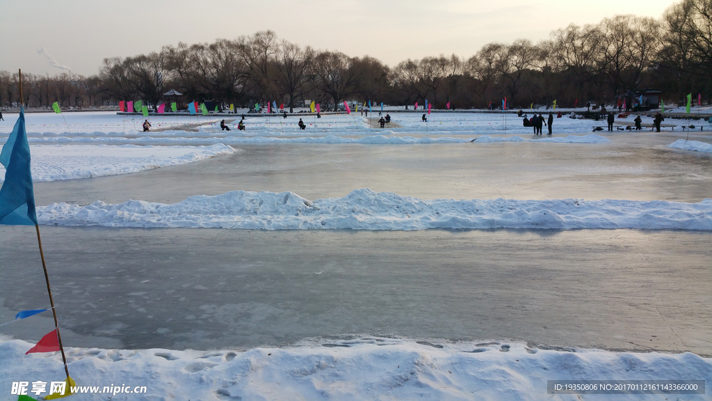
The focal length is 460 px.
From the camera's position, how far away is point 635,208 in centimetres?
977

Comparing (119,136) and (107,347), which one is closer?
(107,347)

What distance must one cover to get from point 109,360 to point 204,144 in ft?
88.4

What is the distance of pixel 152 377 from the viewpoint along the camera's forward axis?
395cm

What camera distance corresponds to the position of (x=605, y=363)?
159 inches

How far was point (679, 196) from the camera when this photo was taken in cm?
1148

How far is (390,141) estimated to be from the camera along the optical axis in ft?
94.0

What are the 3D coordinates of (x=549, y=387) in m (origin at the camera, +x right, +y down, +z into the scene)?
(1.58, 1.53, 3.78)

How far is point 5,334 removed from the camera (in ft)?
16.4

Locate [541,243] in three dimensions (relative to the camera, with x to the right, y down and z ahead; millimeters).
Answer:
(3201, 739, 7996)

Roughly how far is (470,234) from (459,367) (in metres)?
4.74

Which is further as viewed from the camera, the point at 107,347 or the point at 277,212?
the point at 277,212

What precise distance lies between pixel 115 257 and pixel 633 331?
733 centimetres

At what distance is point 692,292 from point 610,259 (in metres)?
1.37

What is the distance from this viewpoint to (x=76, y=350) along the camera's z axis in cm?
451

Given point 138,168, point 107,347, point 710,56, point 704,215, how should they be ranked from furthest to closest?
point 710,56 → point 138,168 → point 704,215 → point 107,347

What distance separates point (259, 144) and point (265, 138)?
2.79m

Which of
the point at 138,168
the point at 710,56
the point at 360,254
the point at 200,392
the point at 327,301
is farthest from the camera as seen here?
the point at 710,56

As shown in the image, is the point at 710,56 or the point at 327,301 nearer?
the point at 327,301

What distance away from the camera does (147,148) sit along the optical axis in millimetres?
26172

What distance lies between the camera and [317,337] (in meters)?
4.75

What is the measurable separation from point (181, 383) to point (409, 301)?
2772 millimetres

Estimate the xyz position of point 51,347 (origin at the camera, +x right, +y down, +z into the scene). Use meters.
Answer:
(-2.59, 1.25, 3.94)
